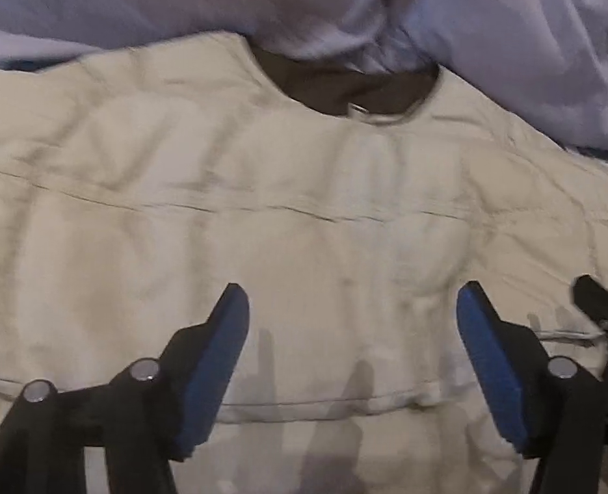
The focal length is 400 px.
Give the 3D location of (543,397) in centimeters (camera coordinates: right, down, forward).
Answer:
(4.8, 3.4, 6.9)

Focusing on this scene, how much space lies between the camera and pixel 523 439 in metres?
0.065

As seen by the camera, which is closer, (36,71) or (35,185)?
(35,185)

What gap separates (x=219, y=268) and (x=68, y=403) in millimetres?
100

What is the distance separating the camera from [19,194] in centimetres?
15.8

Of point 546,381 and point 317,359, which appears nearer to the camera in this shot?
point 546,381

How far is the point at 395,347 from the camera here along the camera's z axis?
18.0 centimetres

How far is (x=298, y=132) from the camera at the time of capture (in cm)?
20.4

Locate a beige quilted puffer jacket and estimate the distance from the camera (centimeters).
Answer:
(239, 249), 17.3 centimeters

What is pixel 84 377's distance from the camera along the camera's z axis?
0.144 meters

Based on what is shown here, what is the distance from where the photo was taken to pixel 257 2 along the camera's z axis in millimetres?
288

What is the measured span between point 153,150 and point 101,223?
4.7 cm

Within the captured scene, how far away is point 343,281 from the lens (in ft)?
0.587

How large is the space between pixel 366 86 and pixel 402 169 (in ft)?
0.521

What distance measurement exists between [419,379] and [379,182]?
0.336 feet

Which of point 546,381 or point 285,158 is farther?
point 285,158

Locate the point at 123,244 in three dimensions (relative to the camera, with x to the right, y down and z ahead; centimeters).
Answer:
(-8.0, 0.1, 16.5)

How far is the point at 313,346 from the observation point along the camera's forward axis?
0.168 meters
